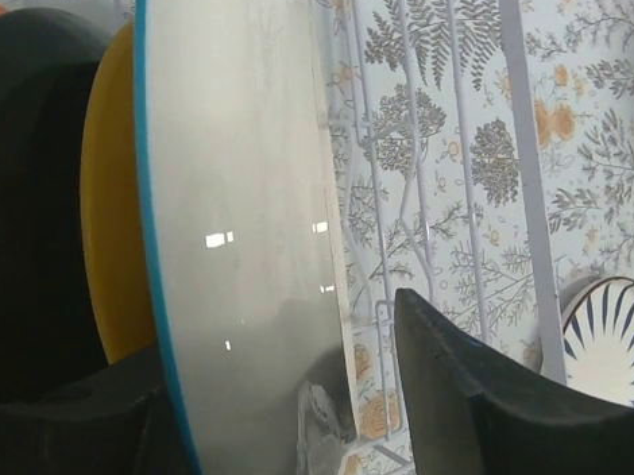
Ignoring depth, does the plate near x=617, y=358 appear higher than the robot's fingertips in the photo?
No.
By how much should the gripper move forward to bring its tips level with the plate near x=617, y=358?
Close to 131 millimetres.
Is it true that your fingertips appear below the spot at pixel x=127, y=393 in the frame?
No.
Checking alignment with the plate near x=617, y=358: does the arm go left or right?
That's right.
